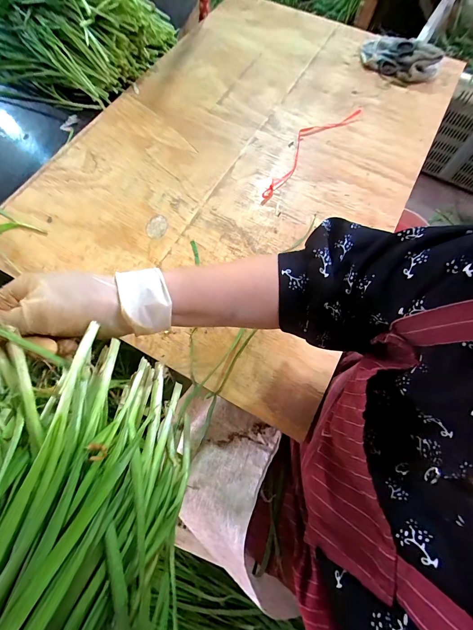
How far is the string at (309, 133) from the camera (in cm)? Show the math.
Edge pixels: (261, 202), (361, 109)
Physical span ≈ 26.3 cm
Span in pixels = √((361 - 261)² + (202 - 109)²) = 137 px
Focal length ≈ 300 px
Depth = focal length × physical span / span in pixels = 300 × 26.3 / 137 = 57.6 cm
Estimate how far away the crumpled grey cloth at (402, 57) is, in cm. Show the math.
Edge pixels: (362, 45), (437, 70)
Physical span ≈ 18.0 cm
Span in pixels = √((437 - 362)² + (70 - 45)²) = 79 px
Depth = focal length × physical span / span in pixels = 300 × 18.0 / 79 = 68.4 cm
